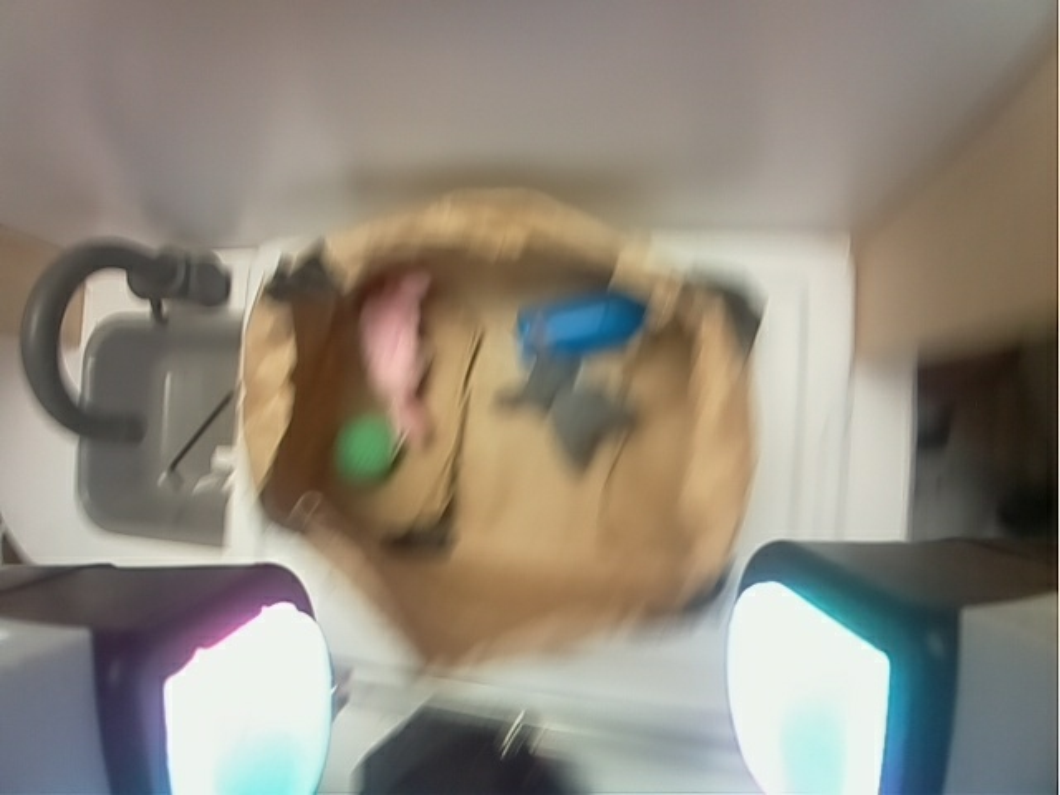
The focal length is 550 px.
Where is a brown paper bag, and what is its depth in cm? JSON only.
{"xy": [560, 554], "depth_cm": 34.1}
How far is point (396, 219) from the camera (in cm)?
26.4
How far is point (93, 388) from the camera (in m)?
0.425
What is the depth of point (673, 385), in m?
0.343
